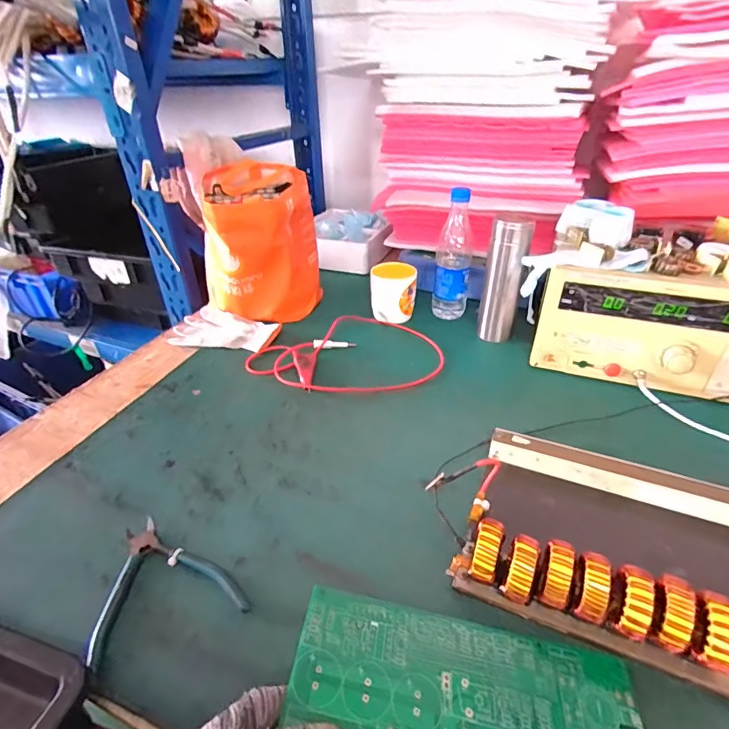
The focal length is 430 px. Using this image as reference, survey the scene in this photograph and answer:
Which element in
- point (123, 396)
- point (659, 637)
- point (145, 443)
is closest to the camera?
point (659, 637)

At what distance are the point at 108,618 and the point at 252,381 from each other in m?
0.359

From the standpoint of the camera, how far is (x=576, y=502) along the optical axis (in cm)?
46.1

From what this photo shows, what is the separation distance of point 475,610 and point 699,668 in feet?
0.556

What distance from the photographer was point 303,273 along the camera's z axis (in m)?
0.805

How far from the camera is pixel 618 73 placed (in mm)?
831

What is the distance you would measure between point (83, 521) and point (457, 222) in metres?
0.656

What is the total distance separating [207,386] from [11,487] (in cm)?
25.3

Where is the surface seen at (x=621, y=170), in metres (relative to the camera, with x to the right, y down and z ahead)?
(0.442, -0.334, 0.743)

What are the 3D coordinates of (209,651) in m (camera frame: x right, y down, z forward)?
(-0.130, 0.241, 0.363)

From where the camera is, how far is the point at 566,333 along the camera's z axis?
2.062 ft

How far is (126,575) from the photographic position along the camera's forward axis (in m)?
0.400

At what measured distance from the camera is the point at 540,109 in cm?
74.4

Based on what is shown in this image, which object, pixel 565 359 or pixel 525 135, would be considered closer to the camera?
pixel 565 359

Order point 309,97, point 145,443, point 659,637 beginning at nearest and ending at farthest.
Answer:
point 659,637 < point 145,443 < point 309,97

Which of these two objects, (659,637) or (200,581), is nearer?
(659,637)

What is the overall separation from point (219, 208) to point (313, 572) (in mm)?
523

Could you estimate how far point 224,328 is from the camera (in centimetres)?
76.0

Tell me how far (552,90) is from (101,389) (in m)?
0.898

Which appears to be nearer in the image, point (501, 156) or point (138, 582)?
point (138, 582)

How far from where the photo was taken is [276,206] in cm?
67.8

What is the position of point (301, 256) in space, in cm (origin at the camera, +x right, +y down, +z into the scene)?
(-11.6, -20.1, 80.1)

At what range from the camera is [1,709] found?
346mm
